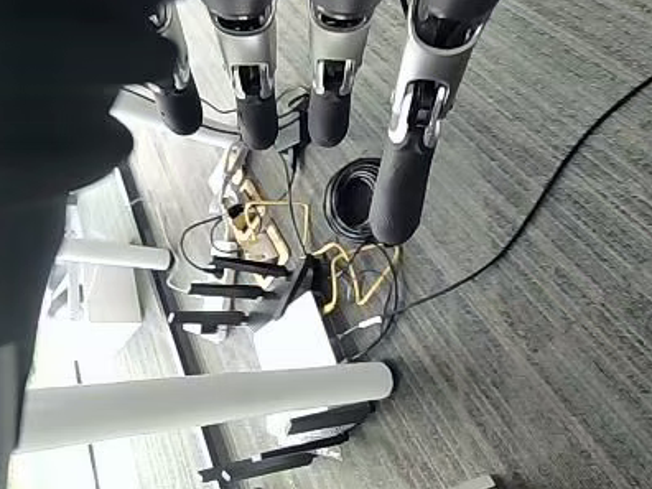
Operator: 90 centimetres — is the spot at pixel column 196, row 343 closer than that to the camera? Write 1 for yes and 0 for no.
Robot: 0
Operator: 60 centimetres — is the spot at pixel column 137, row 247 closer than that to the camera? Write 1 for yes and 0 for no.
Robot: 0
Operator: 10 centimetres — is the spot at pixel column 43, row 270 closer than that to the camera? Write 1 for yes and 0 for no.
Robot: 1
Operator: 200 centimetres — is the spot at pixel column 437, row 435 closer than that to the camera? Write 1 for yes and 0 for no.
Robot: 1
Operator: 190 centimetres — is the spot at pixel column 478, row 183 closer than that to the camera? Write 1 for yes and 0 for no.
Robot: 1
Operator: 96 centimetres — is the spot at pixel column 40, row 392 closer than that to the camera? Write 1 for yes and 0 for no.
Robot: 1
